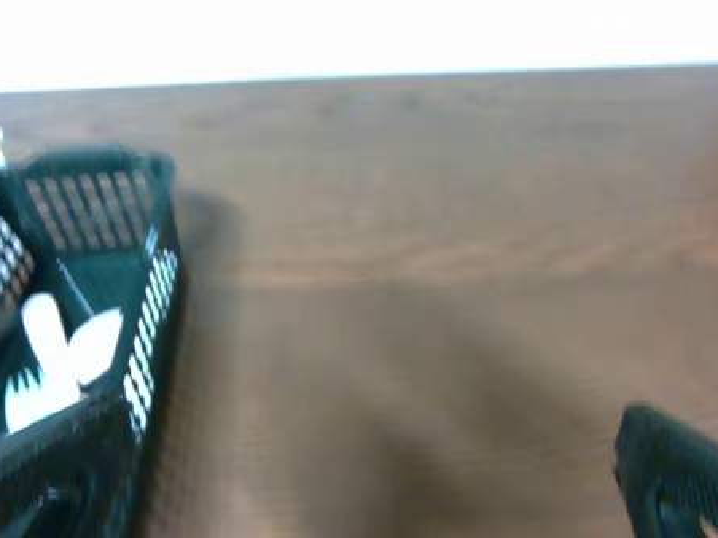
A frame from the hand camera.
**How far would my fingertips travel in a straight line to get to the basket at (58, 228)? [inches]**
It measures 14.2 in.

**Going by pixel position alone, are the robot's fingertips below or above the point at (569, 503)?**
In the picture, the robot's fingertips are above the point at (569, 503).

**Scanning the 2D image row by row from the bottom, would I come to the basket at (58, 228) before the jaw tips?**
No.

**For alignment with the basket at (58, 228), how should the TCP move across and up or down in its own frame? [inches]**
You'd move 8.9 in to the left and 2.7 in down.

